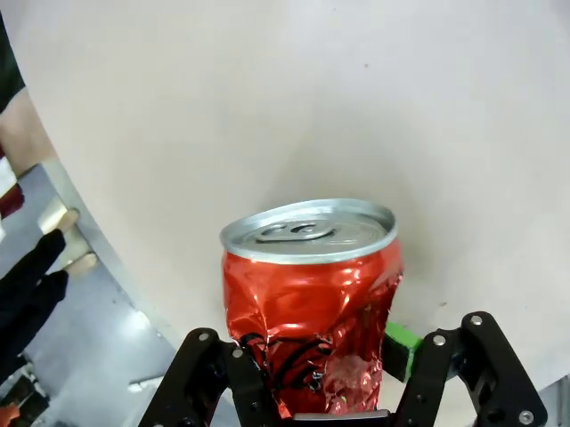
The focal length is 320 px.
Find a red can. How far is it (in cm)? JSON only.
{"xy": [313, 267], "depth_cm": 9.6}
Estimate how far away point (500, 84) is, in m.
0.107
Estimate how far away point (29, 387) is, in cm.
179.9
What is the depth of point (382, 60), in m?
0.113
